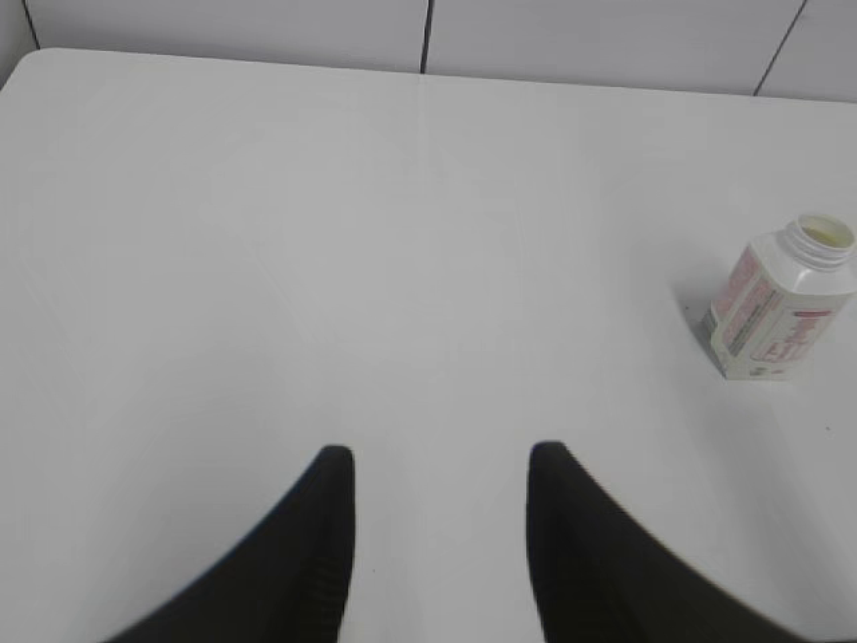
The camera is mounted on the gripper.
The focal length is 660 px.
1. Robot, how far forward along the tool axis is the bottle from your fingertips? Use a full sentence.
Looking down the gripper's axis, the fingertips are behind the bottle by 26.7 cm.
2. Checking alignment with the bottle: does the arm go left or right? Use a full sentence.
With respect to the fingers, the bottle is located on the right.
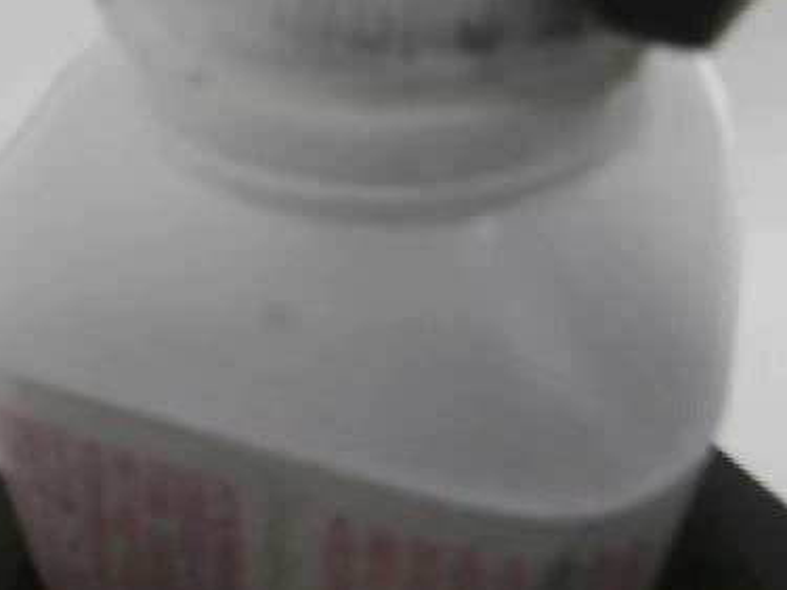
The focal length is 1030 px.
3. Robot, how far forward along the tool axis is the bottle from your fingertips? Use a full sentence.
Looking down the gripper's axis, the fingertips are behind the bottle by 4.9 cm.
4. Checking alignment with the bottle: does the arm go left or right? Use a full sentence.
With respect to the fingers, the bottle is located on the right.
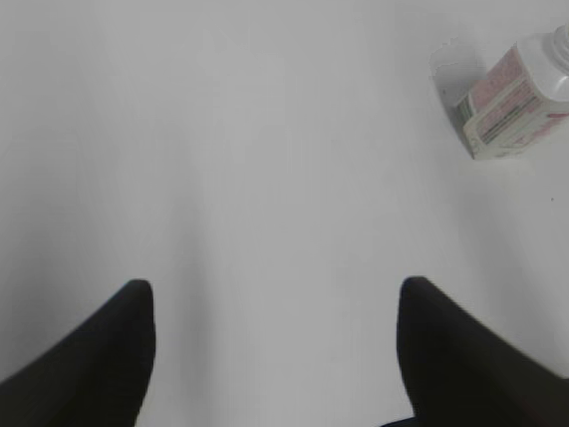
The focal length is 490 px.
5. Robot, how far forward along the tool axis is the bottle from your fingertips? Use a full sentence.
Looking down the gripper's axis, the fingertips are behind the bottle by 21.2 cm.
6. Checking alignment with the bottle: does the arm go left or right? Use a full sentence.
With respect to the fingers, the bottle is located on the right.
